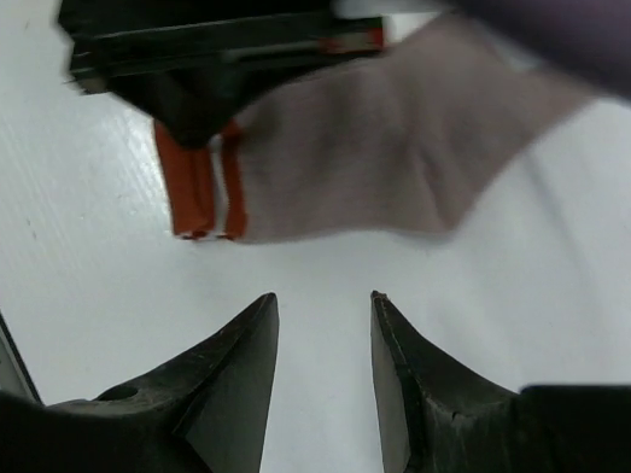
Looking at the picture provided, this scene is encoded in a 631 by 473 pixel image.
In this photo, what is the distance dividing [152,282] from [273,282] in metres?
0.064

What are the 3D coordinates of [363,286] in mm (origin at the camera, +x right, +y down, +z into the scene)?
(26, 26, 249)

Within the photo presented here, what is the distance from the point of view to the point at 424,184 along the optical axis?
9.76 inches

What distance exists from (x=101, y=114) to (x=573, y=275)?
26.5 centimetres

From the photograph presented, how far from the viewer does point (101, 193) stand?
0.844 feet

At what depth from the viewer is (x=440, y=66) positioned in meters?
0.250

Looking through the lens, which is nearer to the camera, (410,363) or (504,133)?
(410,363)

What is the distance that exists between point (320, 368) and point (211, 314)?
0.210 ft

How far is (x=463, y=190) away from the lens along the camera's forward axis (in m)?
0.247

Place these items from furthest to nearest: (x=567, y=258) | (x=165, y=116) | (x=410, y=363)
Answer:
(x=567, y=258) → (x=165, y=116) → (x=410, y=363)

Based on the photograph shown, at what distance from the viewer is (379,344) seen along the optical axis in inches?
4.51

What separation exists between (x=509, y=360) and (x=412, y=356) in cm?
17.8

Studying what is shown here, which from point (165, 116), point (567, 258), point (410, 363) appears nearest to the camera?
point (410, 363)

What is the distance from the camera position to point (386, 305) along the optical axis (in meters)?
0.132

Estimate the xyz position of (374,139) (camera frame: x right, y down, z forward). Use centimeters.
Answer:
(3.1, -5.1, 25.0)

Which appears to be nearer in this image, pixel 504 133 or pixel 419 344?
pixel 419 344

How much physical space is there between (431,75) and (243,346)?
200 millimetres

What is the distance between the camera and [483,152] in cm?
24.7

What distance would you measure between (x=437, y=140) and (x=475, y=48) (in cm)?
5.4

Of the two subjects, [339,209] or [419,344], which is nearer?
[419,344]

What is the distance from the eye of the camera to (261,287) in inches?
9.92

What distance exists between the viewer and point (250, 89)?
0.189 metres

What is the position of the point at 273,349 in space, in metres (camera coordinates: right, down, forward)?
(-0.012, 0.034, 0.141)
